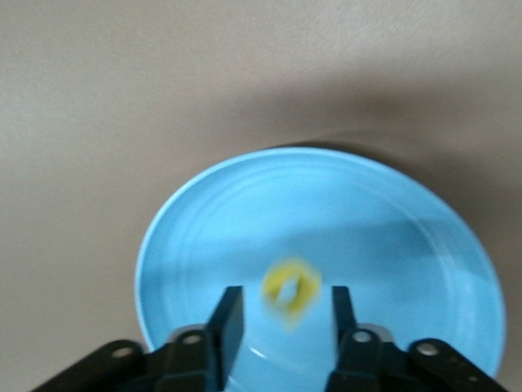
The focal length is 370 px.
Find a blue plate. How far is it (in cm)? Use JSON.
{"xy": [337, 210], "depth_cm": 19.6}
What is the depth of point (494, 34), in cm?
16.6
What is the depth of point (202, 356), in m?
0.11
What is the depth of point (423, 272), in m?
0.20
